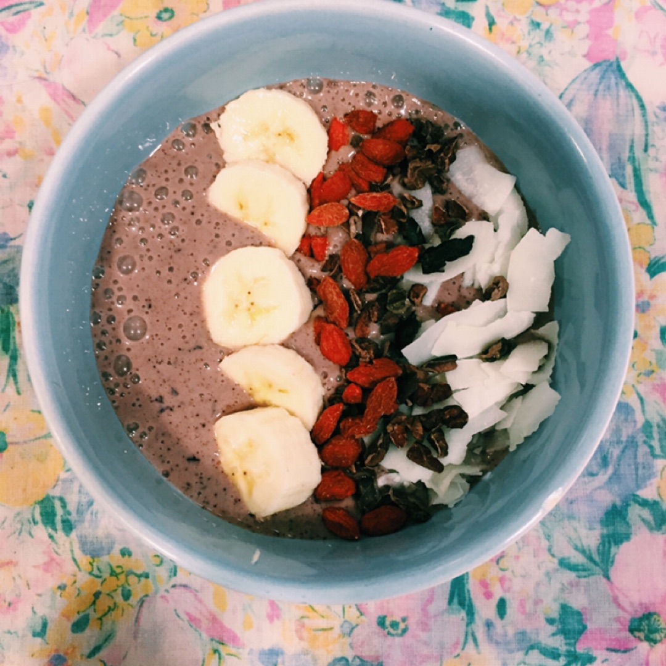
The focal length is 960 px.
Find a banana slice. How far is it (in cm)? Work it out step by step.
Position in the image: (268, 459)
Opposite edges: (235, 414), (300, 502)
Apparent span = sqrt((300 - 235)^2 + (502 - 414)^2) = 109 px
True span: about 2.8 cm
Distance = focal length * true span / apparent span = 960 * 2.8 / 109 = 24.7 cm
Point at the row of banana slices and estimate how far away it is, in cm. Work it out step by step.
Position in the image: (265, 298)
Opposite edges: (265, 89), (268, 515)
Apparent span = sqrt((268 - 265)^2 + (515 - 89)^2) = 426 px
True span: about 11.1 cm
Distance = focal length * true span / apparent span = 960 * 11.1 / 426 = 25.0 cm
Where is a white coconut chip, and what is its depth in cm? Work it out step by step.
Position in the image: (440, 326)
Opposite edges: (402, 354), (505, 300)
Apparent span = sqrt((505 - 402)^2 + (354 - 300)^2) = 116 px
True span: about 3.0 cm
Distance = focal length * true span / apparent span = 960 * 3.0 / 116 = 24.8 cm
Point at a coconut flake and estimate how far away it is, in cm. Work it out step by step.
Position in the image: (480, 335)
Opposite edges: (432, 349), (533, 317)
Apparent span = sqrt((533 - 432)^2 + (349 - 317)^2) = 106 px
True span: about 2.7 cm
Distance = focal length * true span / apparent span = 960 * 2.7 / 106 = 24.5 cm
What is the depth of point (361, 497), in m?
0.249
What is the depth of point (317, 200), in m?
0.254
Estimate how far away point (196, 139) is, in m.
0.255
